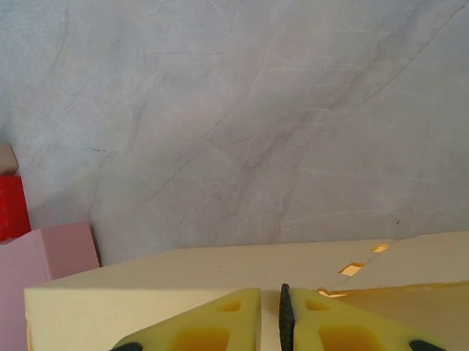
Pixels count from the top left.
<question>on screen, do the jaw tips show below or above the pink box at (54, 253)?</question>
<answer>Below.</answer>
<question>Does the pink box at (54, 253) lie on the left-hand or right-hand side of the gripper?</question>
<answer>Left.</answer>
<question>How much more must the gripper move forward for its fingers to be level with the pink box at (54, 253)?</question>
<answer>13.5 centimetres.</answer>
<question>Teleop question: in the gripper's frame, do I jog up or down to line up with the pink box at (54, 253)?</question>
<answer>Down.</answer>
